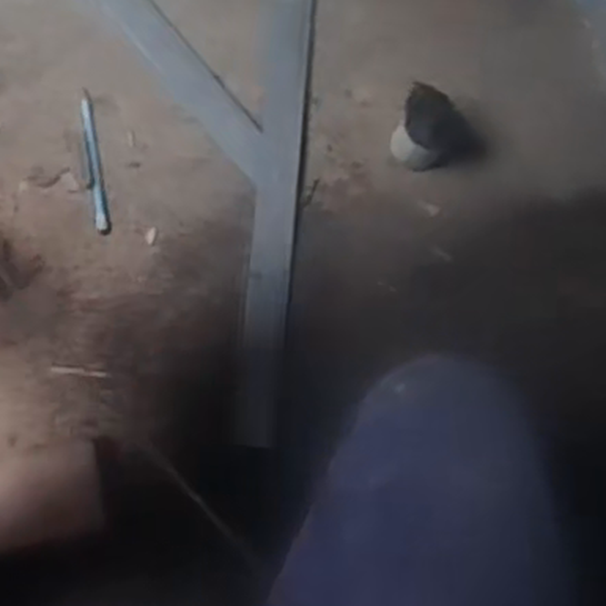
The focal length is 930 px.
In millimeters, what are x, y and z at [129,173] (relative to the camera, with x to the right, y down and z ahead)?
(-182, -136, 965)

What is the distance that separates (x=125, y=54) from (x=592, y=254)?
550 millimetres

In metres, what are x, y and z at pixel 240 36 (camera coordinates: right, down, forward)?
(-0.068, -0.289, 0.994)

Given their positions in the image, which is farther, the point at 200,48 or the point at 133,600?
the point at 200,48

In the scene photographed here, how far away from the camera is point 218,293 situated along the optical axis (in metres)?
0.987

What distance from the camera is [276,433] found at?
957mm

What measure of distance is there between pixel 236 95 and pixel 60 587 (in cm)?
52.9

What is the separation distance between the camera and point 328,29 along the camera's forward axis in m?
1.022

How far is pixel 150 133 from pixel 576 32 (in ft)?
1.595

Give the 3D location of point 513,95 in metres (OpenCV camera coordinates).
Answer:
(0.237, -0.234, 1.052)

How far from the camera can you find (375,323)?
38.12 inches

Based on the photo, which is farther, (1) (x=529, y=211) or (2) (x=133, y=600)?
(1) (x=529, y=211)

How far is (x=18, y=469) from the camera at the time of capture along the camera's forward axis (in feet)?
2.956

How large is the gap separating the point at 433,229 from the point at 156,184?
29.8 cm

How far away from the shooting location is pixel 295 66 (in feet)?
3.248

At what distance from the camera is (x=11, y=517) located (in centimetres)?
88.8

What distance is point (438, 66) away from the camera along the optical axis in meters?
1.063

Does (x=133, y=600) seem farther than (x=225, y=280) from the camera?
No

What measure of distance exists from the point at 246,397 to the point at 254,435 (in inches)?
1.53

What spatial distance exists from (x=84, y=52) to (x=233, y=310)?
12.61 inches

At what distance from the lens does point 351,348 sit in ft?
3.178
